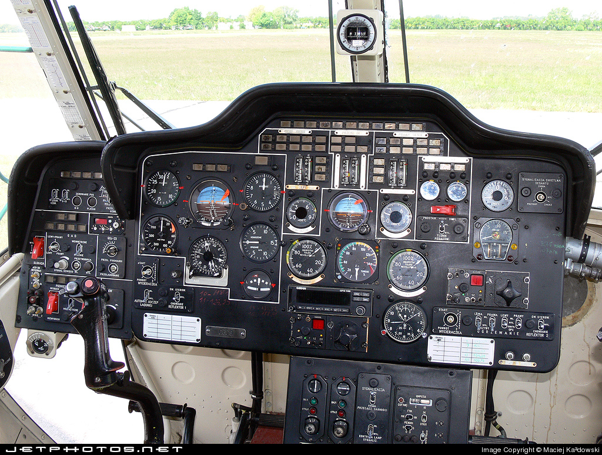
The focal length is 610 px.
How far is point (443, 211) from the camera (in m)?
1.101
